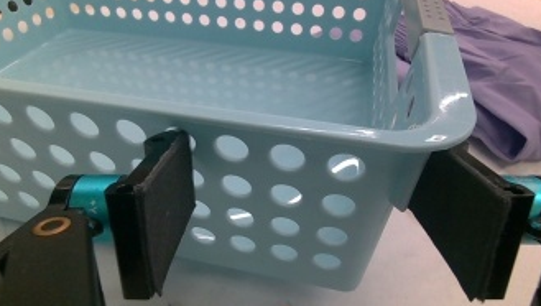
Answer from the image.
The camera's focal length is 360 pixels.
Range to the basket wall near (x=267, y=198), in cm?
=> 9.8 cm.
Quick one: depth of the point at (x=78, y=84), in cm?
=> 24.6 cm.
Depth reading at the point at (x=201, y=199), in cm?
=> 10.5 cm.
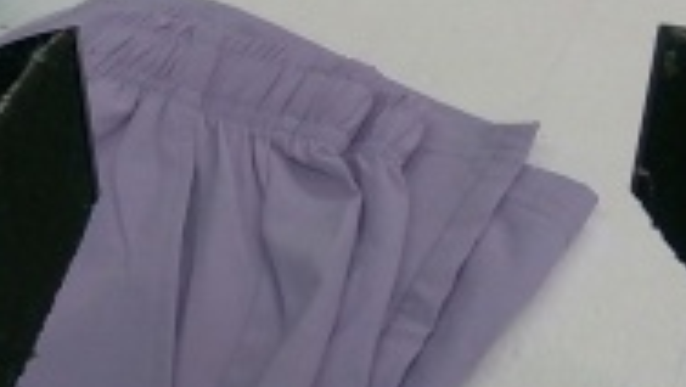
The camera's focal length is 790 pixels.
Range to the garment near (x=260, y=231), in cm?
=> 23.8 cm.
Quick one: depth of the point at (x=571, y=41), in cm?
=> 32.7 cm.
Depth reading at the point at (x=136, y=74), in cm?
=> 28.2 cm.
